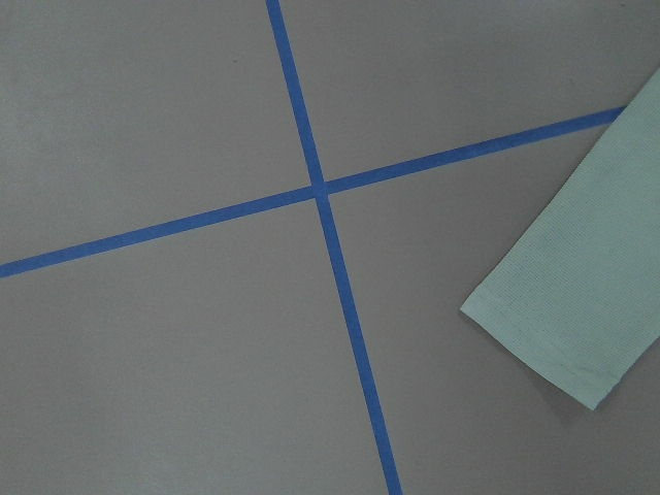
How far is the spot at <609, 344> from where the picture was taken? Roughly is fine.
0.35 meters
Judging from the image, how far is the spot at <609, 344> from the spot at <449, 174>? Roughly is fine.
0.17 meters
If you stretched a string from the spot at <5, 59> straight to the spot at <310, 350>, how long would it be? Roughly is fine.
0.33 meters
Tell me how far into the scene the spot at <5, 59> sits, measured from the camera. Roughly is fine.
0.38 meters
